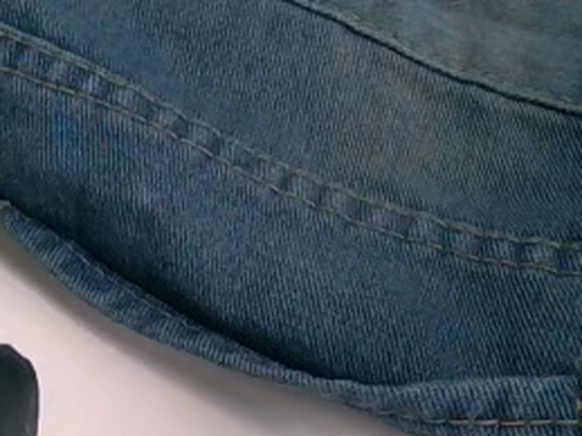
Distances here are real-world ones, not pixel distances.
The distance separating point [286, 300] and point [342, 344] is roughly 0.6 in.
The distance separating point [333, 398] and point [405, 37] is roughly 4.5 in.
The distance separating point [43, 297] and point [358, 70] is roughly 3.9 in.
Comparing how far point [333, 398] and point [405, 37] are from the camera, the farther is point [405, 37].
